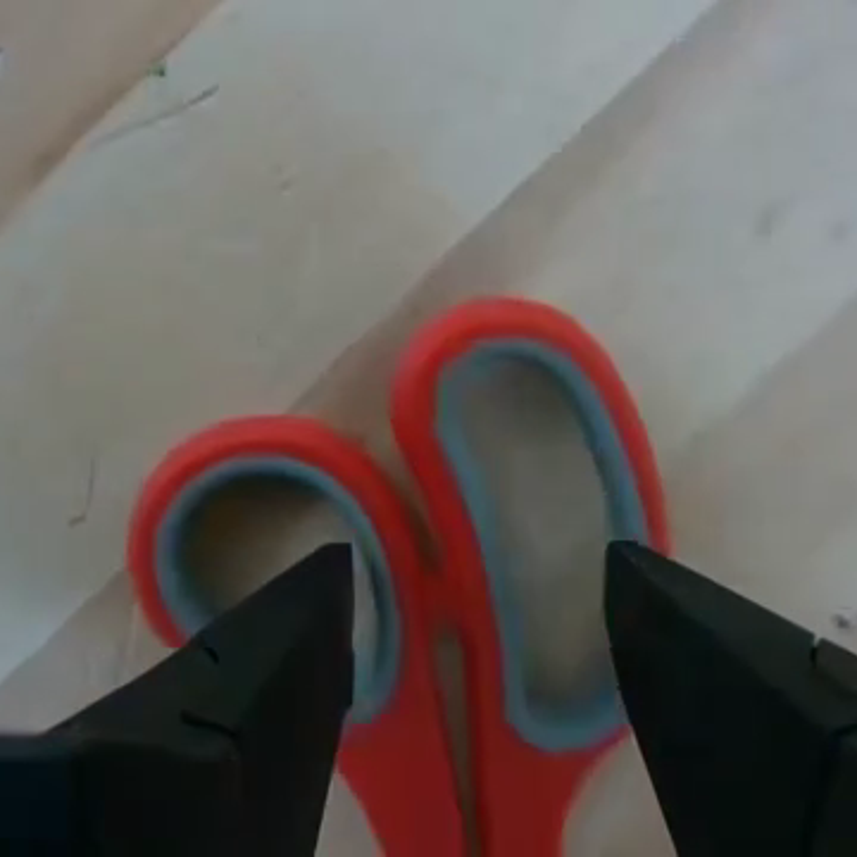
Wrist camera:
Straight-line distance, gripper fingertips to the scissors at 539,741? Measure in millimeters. 31mm
